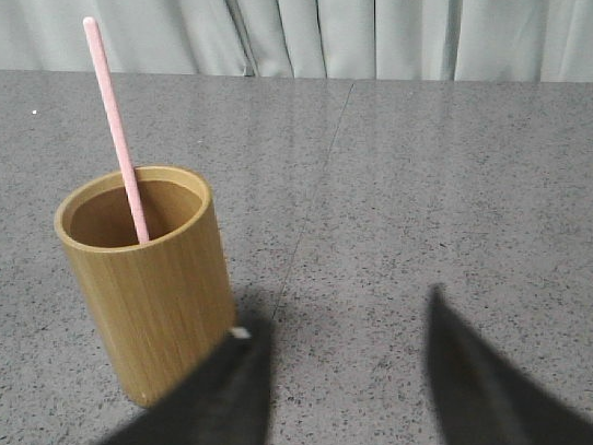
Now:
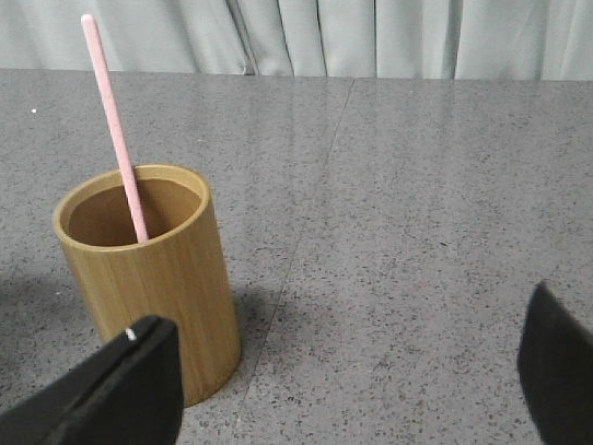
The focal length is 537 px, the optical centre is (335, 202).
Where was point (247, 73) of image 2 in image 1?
[247, 75]
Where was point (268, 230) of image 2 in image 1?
[268, 231]
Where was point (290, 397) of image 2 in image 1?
[290, 397]
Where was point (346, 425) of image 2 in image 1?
[345, 425]
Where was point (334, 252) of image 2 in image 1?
[333, 252]
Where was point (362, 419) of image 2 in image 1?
[362, 419]
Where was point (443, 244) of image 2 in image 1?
[443, 245]
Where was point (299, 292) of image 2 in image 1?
[299, 293]
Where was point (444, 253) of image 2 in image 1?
[444, 254]
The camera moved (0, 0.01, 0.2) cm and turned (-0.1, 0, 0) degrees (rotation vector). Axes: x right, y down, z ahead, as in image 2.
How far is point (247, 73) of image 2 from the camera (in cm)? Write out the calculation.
Same point in image 1: (247, 75)
Lens distortion: small
Without the rotation = (247, 75) rotated by (0.1, 0, 0) degrees = (247, 74)
Disparity in y = 74 - 73 = 1 px, too small to triangulate
Depth by eye ~ 78.5 cm
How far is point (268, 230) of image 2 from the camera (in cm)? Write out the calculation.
Same point in image 1: (268, 231)
Lens distortion: small
Without the rotation = (268, 231) rotated by (0.1, 0, 0) degrees = (268, 230)
Disparity in x = 268 - 268 = 0 px, too small to triangulate
Depth by eye ~ 48.3 cm
